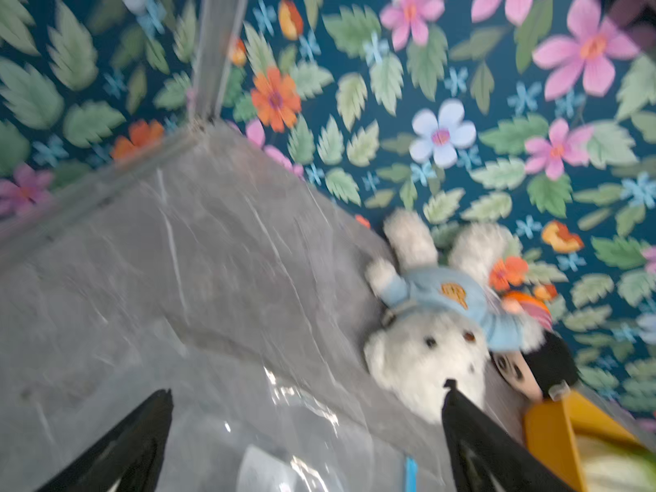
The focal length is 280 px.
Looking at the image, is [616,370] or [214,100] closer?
[214,100]

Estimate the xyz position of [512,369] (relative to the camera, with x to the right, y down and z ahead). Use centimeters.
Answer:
(28.2, 17.8, 43.8)

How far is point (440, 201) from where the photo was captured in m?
0.48

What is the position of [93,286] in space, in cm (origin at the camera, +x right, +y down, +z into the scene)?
(-22.4, 3.6, 24.7)

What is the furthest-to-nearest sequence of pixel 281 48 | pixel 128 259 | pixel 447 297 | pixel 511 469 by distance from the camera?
pixel 281 48 → pixel 447 297 → pixel 128 259 → pixel 511 469

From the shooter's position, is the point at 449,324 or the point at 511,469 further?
the point at 449,324

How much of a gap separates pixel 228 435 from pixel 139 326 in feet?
0.41

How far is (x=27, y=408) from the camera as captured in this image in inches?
7.29

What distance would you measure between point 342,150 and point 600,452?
55.3 centimetres

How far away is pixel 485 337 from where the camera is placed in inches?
14.09

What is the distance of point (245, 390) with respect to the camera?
0.877ft

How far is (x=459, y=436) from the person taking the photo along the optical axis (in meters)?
0.09

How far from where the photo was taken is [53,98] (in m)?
0.27

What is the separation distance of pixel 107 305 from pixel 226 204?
0.18 metres

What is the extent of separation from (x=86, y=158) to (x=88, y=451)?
0.40 meters

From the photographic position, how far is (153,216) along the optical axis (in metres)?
0.32

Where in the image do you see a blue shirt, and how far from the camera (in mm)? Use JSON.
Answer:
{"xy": [433, 289], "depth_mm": 382}

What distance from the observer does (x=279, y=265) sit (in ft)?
1.21
